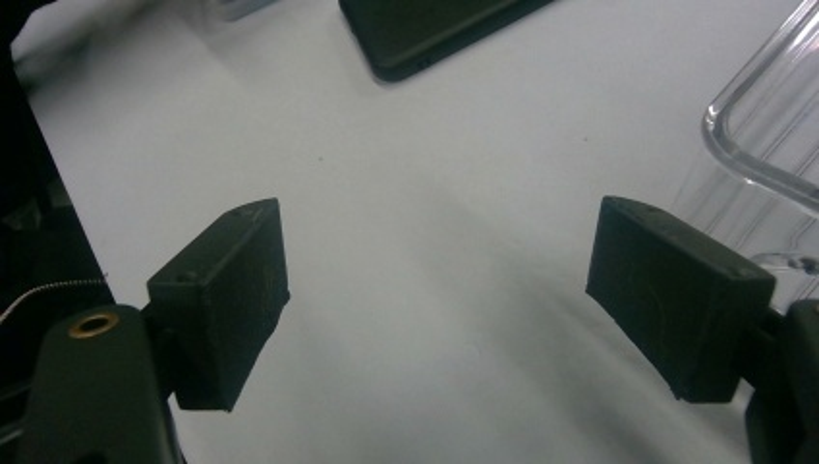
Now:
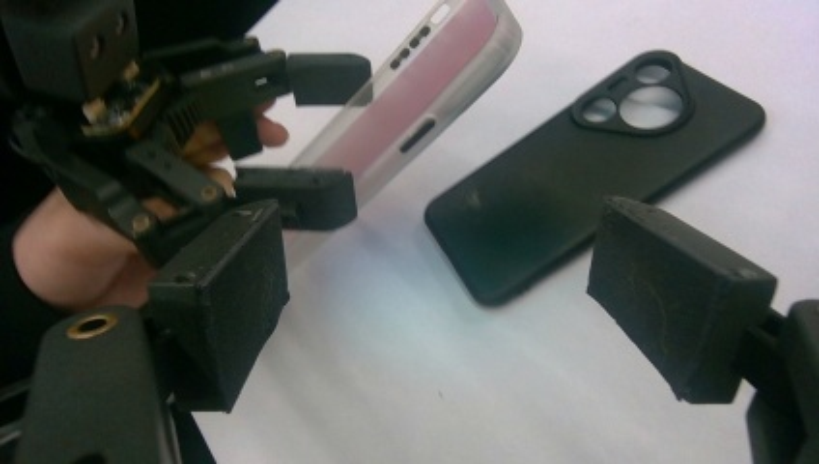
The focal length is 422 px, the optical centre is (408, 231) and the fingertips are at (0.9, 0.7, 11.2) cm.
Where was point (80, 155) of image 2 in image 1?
out of view
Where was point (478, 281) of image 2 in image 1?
[378, 49]
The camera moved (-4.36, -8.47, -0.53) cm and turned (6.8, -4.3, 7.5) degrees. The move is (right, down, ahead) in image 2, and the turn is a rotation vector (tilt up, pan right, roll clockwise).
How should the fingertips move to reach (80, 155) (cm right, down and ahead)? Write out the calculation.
Same point in image 1: out of view, so can't triangulate
Estimated depth ≈ 15.4 cm
Right of the camera ≈ -12.2 cm
Down from the camera ≈ -2.8 cm
From the fingertips = (right, down, depth) − fingertips = (-12.2, -2.8, 15.4) − (0.9, 0.7, 11.2) = (-13.1, -3.5, 4.2) cm
Would the fingertips close on that exact spot? no
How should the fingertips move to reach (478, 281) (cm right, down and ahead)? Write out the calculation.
Same point in image 1: (378, 49)
Lens distortion: small
Without the rotation = (378, 49) rotated by (-6.8, 4.3, -7.5) degrees = (391, 109)
Parallax in y = 109 − 281 = -172 px
Pixels from centre = 109 − 231 = -122 px
Depth = (focal length × move down − pixels from centre × move ahead) / parallax = (422 × (-8.47) − (-122) × (-0.53)) / (-172) = (-3574.34 − 64.66) / (-172) = -3639 / (-172) = 21.2 cm
Right of the camera = (x − centre x) × depth / focal length = (478 − 408) × 21.2 / 422 = 3.5 cm
Down from the camera = (y − centre y) × depth / focal length = (281 − 231) × 21.2 / 422 = 2.5 cm
From the fingertips = (right, down, depth) − fingertips = (3.5, 2.5, 21.2) − (0.9, 0.7, 11.2) = (2.6, 1.8, 10.0) cm
Would the fingertips close on that exact spot? no
